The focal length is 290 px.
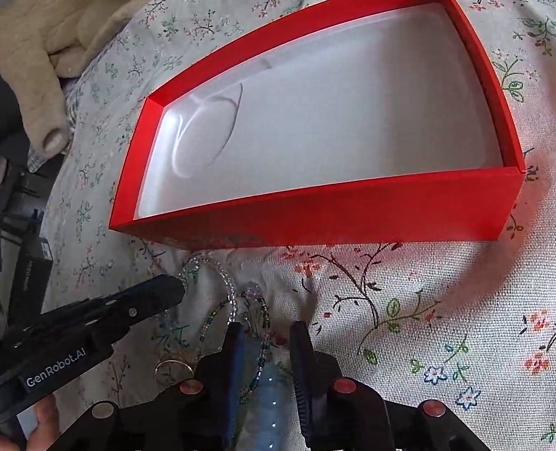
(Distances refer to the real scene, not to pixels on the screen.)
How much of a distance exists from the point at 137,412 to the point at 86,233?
11.04 inches

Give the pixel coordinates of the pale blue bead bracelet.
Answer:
[262, 416]

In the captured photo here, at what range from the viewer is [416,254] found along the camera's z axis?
104mm

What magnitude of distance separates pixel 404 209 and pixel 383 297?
0.042 meters

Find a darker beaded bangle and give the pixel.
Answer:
(262, 302)

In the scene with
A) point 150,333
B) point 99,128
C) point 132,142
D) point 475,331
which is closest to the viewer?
point 475,331

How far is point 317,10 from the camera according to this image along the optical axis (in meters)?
0.102

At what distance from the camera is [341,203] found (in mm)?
79

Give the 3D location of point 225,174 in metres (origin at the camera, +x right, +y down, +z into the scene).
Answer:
(-0.024, -0.024, 0.133)

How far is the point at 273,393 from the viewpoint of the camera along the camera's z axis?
4.43 inches

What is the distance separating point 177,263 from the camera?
0.607ft

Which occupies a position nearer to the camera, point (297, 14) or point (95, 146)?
point (297, 14)

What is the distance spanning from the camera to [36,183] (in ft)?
6.652

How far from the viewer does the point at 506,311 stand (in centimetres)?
7.5

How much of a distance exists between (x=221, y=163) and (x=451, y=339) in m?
0.122

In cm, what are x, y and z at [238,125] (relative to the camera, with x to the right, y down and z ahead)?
(-1.9, -4.9, 13.7)

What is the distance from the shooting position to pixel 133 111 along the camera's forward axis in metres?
0.302

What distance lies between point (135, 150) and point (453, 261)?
0.174 meters
